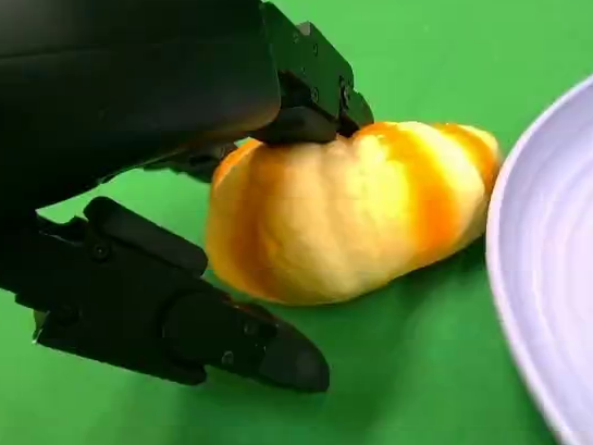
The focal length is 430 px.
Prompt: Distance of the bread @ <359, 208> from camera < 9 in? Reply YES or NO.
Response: YES

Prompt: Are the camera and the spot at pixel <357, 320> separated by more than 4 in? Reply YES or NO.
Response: YES

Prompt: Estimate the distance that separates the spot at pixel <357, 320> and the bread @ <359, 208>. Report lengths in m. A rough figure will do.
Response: 0.04 m

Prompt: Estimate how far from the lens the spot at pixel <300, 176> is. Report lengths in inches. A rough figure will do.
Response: 5 in

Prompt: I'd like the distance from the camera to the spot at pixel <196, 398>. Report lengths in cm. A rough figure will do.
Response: 14 cm

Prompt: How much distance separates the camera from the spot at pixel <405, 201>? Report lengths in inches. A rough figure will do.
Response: 5 in

